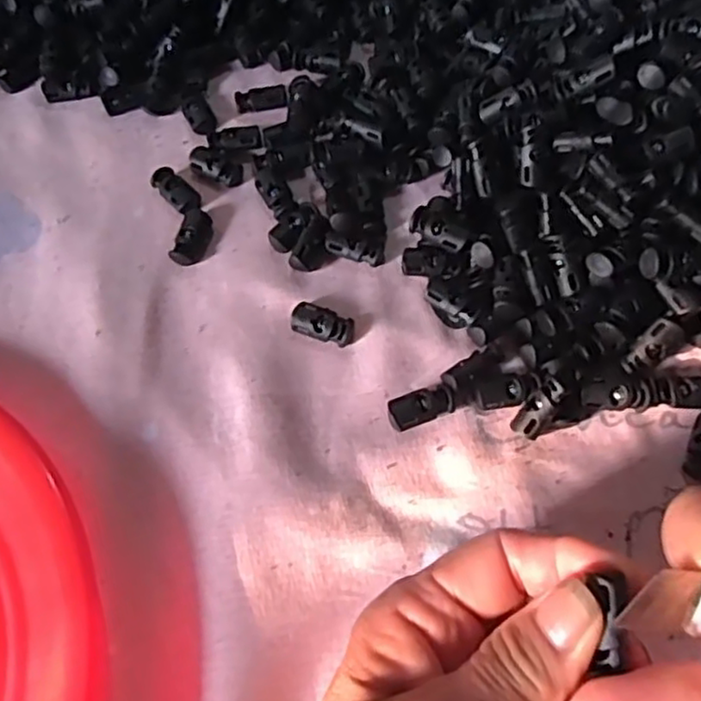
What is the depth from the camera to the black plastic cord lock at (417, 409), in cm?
28.0
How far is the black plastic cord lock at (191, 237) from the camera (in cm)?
32.3
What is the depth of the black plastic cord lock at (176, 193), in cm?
33.6
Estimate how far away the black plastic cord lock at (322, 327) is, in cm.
29.9
